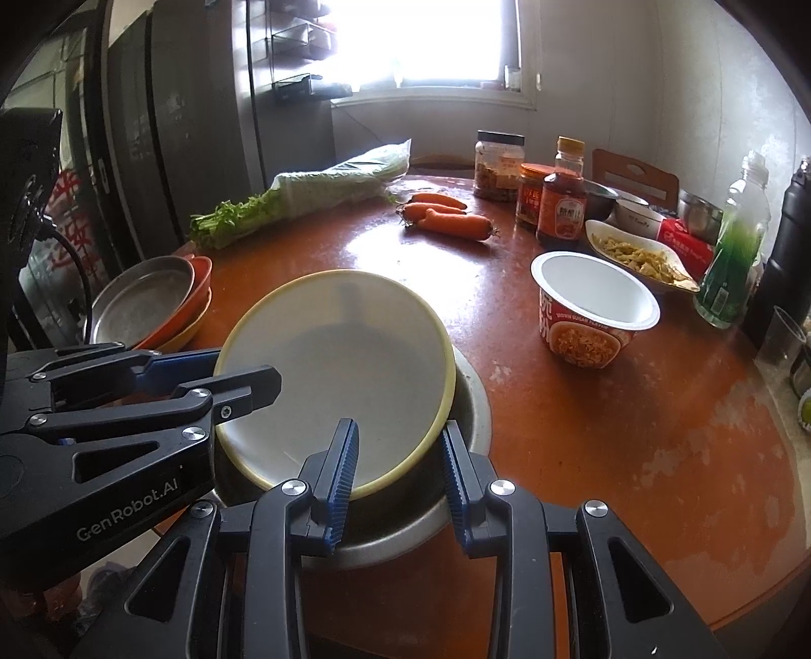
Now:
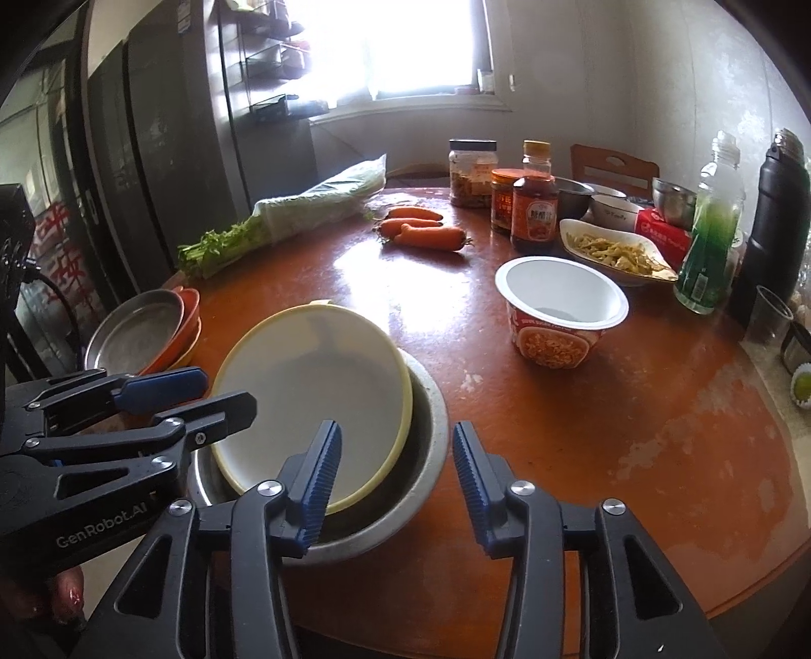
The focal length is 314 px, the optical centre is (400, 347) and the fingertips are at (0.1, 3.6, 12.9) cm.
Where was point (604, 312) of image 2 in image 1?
[636, 314]
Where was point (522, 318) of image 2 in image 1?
[558, 311]
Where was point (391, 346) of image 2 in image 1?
[433, 323]
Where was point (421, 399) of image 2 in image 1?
[459, 387]
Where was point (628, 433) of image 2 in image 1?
[652, 439]
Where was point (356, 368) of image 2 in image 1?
[388, 349]
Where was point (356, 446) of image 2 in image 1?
[379, 437]
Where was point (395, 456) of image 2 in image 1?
[425, 446]
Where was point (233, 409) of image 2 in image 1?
[258, 384]
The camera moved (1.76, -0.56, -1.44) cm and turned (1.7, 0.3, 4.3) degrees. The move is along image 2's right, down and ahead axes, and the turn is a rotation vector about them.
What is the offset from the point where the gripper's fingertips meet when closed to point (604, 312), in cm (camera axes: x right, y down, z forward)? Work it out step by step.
Same point in image 1: (636, 314)
Lens distortion: too large to triangulate
Estimated depth ≈ 21.3 cm
Right of the camera ≈ 16.5 cm
Down from the camera ≈ -2.8 cm
From the fingertips = (right, down, depth) - fingertips = (16.5, -2.8, 21.3) - (0.1, 3.6, 12.9) = (16.4, -6.4, 8.4) cm
Between the fingers? no
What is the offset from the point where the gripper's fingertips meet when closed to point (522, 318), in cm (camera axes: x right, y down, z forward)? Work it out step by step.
Same point in image 1: (558, 311)
Lens distortion: too large to triangulate
Estimated depth ≈ 20.9 cm
Right of the camera ≈ 8.6 cm
Down from the camera ≈ -2.0 cm
From the fingertips = (right, down, depth) - fingertips = (8.6, -2.0, 20.9) - (0.1, 3.6, 12.9) = (8.5, -5.6, 8.0) cm
Between the fingers? no
